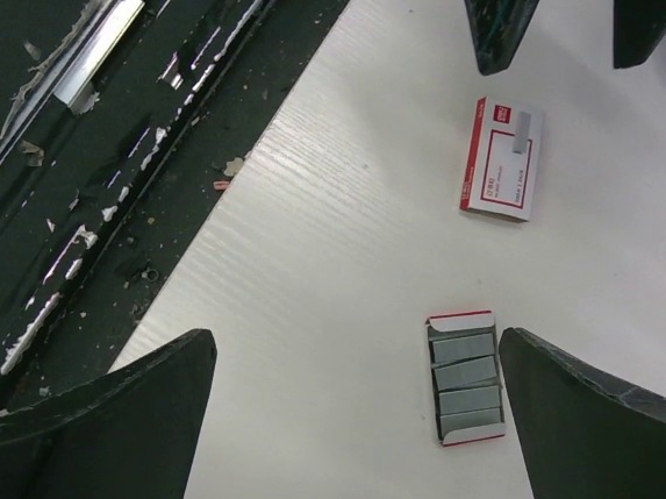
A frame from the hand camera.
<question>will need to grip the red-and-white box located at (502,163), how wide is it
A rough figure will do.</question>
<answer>4 centimetres</answer>
